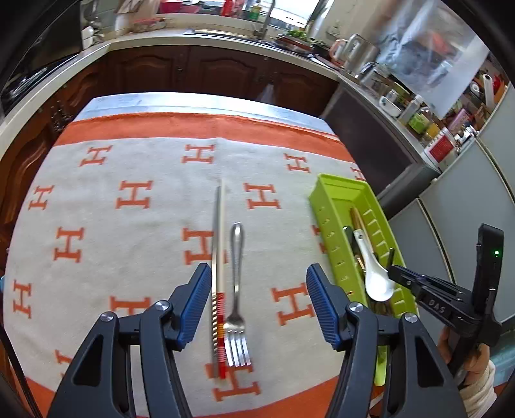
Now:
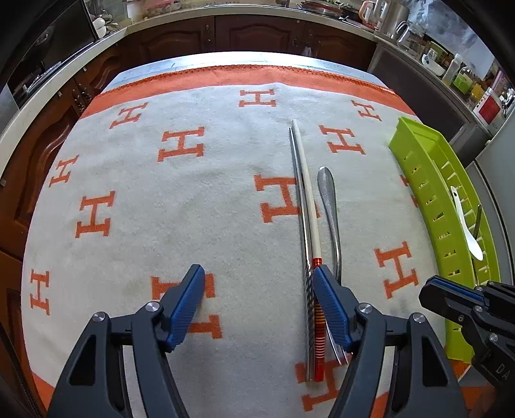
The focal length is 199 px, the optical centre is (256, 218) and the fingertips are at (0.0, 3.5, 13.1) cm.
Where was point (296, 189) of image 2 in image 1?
[212, 241]
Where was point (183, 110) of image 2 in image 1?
[138, 161]
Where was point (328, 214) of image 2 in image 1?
[234, 261]
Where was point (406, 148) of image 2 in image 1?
[320, 202]
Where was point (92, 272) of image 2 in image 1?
[67, 288]
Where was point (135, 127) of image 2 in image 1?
[100, 171]
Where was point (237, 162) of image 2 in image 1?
[172, 216]
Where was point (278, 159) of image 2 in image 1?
[203, 215]
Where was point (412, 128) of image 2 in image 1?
[335, 183]
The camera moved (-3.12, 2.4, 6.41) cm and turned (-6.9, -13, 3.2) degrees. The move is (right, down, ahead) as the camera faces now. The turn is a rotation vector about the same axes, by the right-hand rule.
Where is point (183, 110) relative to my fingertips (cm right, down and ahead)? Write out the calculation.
Same point in image 1: (138, 161)
Lens distortion: too large to triangulate
Depth by eye ≈ 20.0 cm
Right of the camera ≈ -8.7 cm
Down from the camera ≈ -12.9 cm
Offset = (right, down, depth) − fingertips = (-8.7, -12.9, 20.0) − (0.0, 3.5, 13.1) = (-8.7, -16.4, 6.9) cm
If I closed now, would that point be between the fingertips? no
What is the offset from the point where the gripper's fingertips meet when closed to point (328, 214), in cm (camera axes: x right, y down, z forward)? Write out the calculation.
Same point in image 1: (234, 261)
Lens distortion: too large to triangulate
Depth by eye ≈ 15.2 cm
Right of the camera ≈ 5.8 cm
Down from the camera ≈ -0.3 cm
Offset = (right, down, depth) − fingertips = (5.8, -0.3, 15.2) − (0.0, 3.5, 13.1) = (5.8, -3.8, 2.1) cm
If I closed now, would that point be between the fingertips? no
